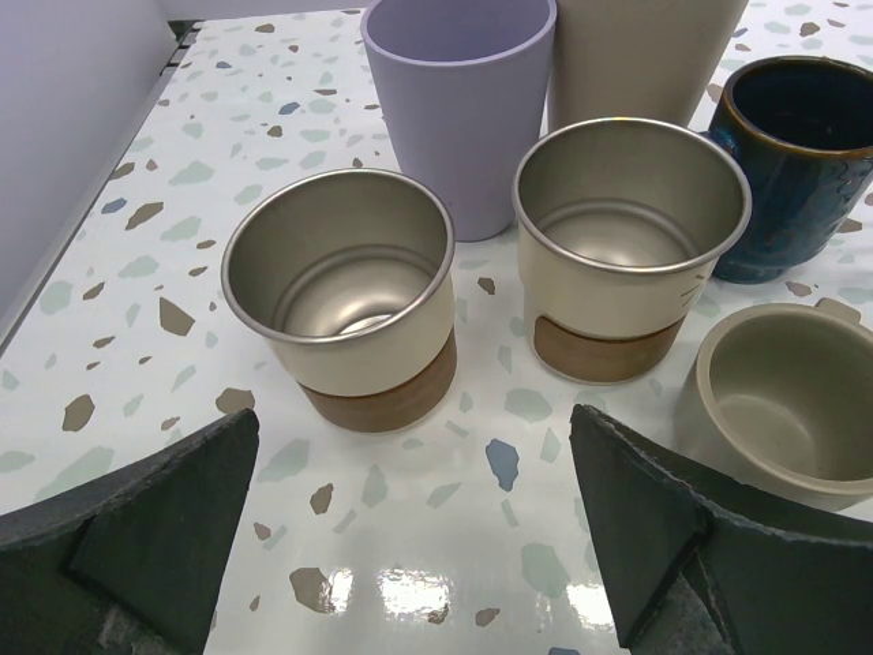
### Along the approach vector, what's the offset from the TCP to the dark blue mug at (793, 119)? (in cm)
13.8 centimetres.

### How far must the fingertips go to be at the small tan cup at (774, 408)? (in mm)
147 millimetres.

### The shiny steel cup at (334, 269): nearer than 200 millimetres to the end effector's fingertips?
Yes.

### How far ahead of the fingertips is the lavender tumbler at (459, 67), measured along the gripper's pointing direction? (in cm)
11.6 centimetres.

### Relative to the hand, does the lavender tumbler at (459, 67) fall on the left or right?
Right.

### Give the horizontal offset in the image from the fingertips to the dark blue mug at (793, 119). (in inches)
6.3 inches to the right.

